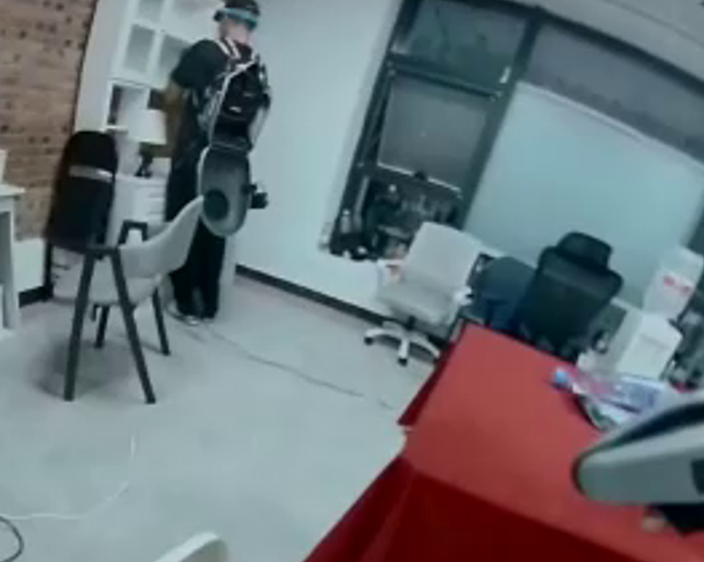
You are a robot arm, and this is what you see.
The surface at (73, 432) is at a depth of 1.3 m.
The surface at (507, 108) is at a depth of 3.0 m.
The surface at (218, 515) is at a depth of 1.1 m.
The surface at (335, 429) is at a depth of 1.7 m.
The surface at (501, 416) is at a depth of 0.5 m.
